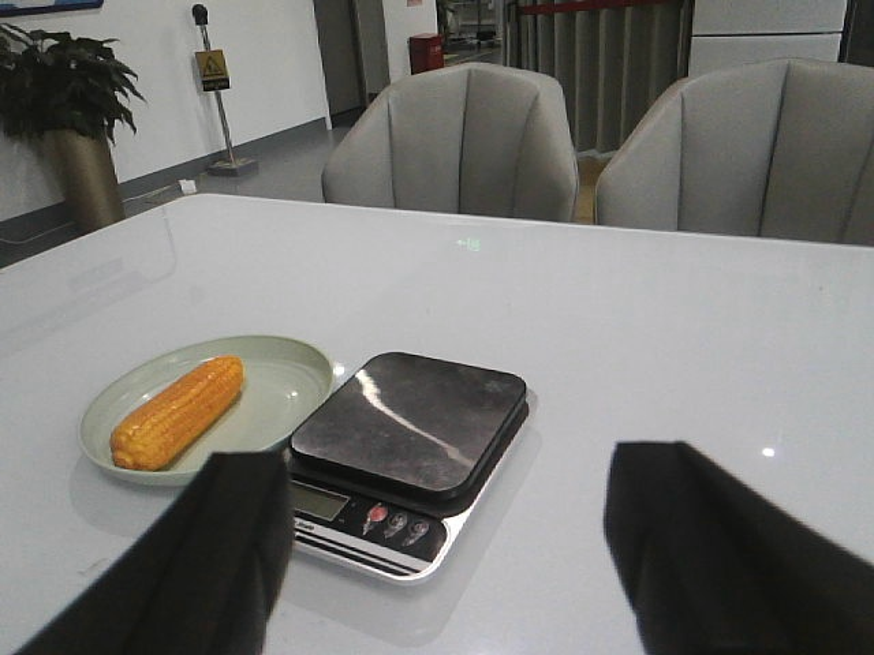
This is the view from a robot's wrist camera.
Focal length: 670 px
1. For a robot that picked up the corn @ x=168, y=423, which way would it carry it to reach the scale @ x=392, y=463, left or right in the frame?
right
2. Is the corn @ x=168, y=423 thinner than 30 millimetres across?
no
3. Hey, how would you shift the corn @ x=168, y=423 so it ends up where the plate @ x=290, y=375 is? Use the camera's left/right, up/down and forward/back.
right 66 millimetres; up 25 millimetres; forward 104 millimetres
